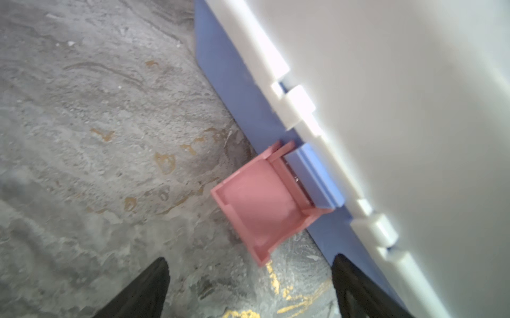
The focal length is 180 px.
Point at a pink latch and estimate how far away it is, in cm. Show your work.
Pixel: (268, 208)
Edges: (247, 163), (297, 232)
Apparent size = sqrt((297 - 247)**2 + (232 - 163)**2) = 85 px
True size ~ 4.7 cm
Distance from the camera = focal length * true size / apparent size = 180 * 4.7 / 85 = 10.0 cm
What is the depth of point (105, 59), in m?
0.132
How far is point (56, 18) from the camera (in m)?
0.127
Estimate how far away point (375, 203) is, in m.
0.076
